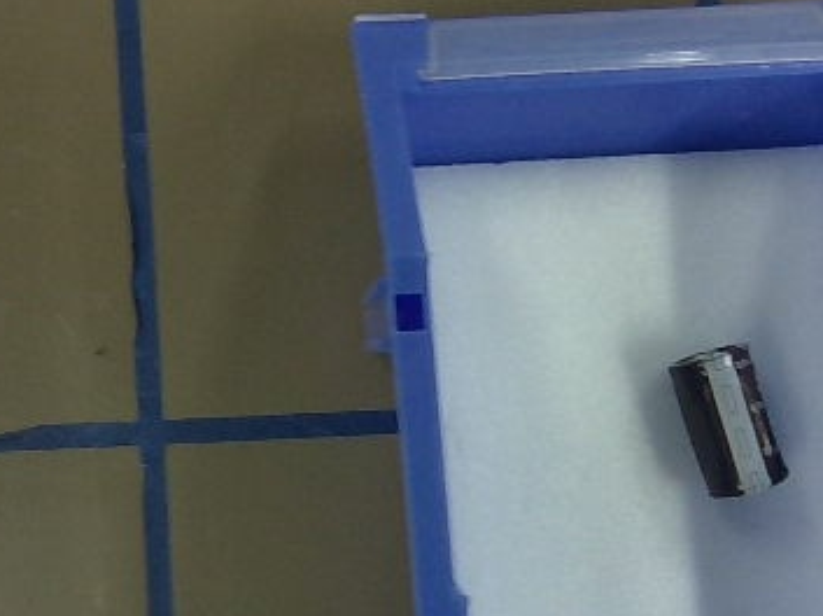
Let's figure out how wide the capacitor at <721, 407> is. ~0.033 m.
